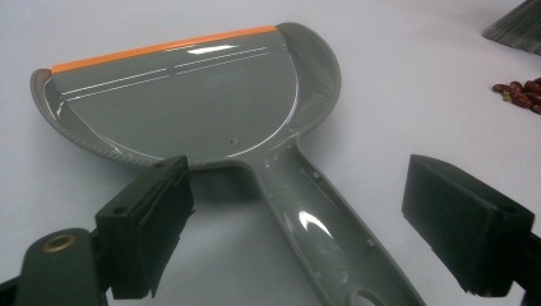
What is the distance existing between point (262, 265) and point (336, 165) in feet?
0.242

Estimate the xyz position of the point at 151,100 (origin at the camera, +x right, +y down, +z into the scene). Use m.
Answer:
(-0.078, -0.035, 0.181)

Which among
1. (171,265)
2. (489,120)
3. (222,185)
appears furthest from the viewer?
(489,120)

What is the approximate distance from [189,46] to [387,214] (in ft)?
0.608

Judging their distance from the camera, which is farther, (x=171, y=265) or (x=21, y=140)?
(x=21, y=140)

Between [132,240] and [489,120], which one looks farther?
[489,120]

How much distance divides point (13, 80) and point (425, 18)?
14.84 inches

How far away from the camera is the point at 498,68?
255 mm

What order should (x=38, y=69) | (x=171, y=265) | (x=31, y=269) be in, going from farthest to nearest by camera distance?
(x=38, y=69)
(x=171, y=265)
(x=31, y=269)

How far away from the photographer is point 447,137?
191mm

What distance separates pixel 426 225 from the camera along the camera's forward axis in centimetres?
8.4

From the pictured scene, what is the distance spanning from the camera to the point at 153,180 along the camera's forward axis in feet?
0.253

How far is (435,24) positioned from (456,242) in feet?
1.002

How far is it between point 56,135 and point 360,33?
260 millimetres

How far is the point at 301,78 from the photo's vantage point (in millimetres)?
206

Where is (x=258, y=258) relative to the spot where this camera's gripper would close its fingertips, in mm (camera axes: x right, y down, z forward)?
(-15, 42, 16)

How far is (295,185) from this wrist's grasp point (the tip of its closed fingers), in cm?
0.6

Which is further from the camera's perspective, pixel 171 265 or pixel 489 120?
pixel 489 120

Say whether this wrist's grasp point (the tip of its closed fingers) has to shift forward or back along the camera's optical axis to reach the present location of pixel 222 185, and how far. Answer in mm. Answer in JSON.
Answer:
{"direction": "forward", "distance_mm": 36}

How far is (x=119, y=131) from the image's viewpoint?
6.36 inches

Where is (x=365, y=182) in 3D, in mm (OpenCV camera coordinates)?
(55, 17, 161)

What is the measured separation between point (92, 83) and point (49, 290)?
0.171 m

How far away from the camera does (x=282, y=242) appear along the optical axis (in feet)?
0.442

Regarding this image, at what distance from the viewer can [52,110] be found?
0.158 meters

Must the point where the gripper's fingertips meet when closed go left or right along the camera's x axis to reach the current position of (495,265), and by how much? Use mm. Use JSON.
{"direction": "right", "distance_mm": 44}

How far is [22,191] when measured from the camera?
137 millimetres

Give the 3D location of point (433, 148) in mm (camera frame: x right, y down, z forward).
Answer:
(108, -3, 183)
